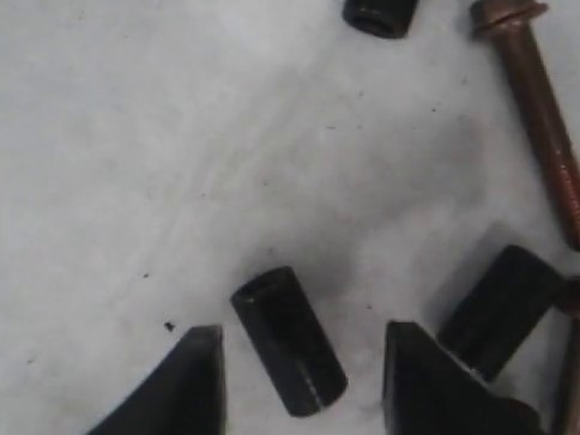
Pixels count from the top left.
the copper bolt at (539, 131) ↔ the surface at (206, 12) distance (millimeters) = 85
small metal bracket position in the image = Not in frame
